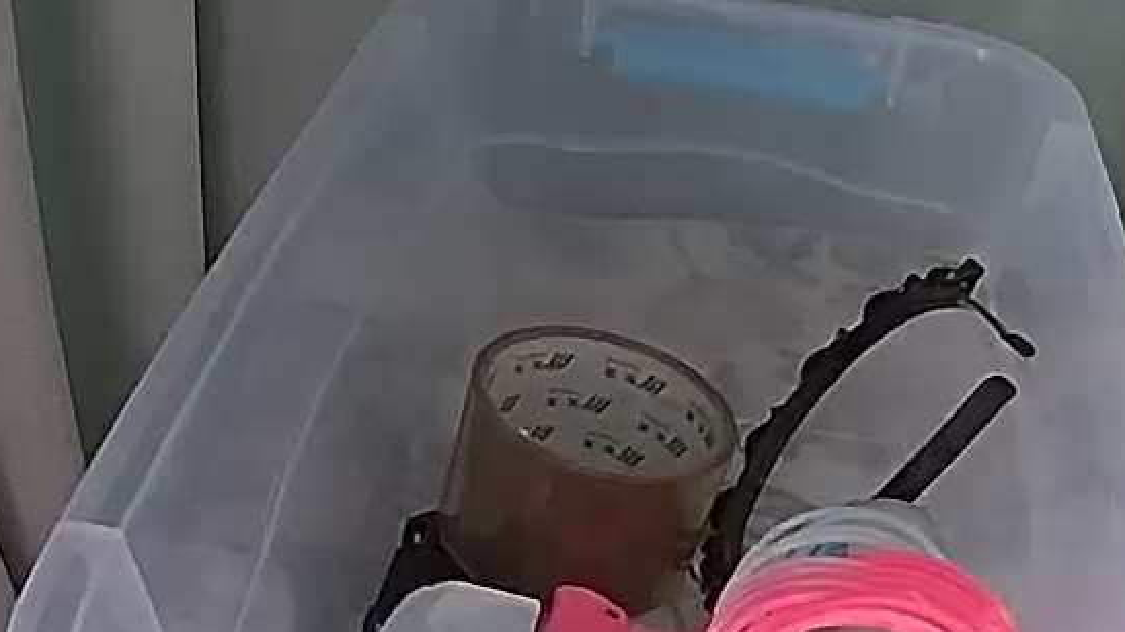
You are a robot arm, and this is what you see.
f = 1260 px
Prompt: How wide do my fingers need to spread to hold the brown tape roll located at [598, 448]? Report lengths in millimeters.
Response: 80 millimeters

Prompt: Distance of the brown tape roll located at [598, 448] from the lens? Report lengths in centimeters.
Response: 37.4 centimeters

